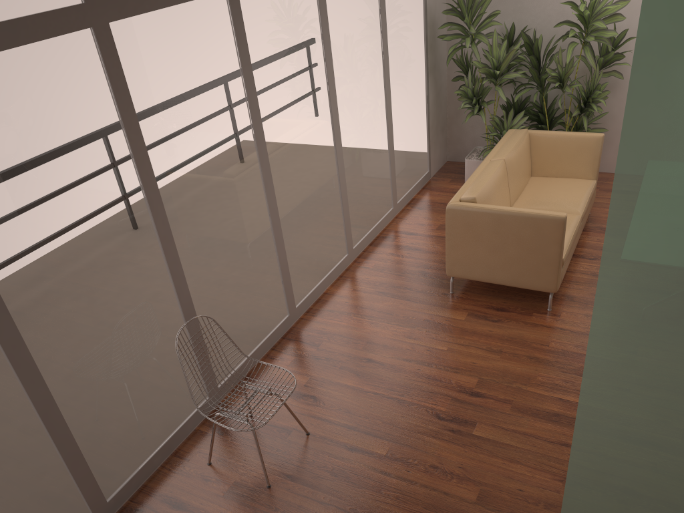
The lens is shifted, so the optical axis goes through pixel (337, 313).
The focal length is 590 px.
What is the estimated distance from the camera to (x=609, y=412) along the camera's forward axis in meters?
2.27

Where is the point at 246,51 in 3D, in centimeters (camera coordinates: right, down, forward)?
(-56, -162, 363)

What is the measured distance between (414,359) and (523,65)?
346cm

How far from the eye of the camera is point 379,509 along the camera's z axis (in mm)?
3213

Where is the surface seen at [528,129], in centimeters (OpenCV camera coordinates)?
(180, -174, 559)

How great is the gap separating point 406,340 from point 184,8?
8.52 feet

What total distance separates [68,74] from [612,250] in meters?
2.37

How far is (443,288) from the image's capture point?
195 inches

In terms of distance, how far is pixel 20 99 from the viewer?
2.45 metres

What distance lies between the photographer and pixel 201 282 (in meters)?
3.67

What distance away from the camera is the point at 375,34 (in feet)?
16.6

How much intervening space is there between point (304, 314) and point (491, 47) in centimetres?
313

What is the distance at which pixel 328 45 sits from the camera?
4434 millimetres

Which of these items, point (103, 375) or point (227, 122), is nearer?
point (103, 375)

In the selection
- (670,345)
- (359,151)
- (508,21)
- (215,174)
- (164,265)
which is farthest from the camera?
(508,21)

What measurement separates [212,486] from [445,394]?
62.5 inches

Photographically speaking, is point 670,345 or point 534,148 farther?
point 534,148

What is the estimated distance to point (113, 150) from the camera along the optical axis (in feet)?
9.54

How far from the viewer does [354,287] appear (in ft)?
16.8

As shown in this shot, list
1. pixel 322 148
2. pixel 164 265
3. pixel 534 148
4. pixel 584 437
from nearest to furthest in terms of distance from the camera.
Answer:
pixel 584 437 → pixel 164 265 → pixel 322 148 → pixel 534 148

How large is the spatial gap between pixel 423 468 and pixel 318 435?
70cm

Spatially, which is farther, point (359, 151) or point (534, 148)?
point (534, 148)

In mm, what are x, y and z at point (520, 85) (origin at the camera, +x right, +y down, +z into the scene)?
(1849, -2310, 5975)
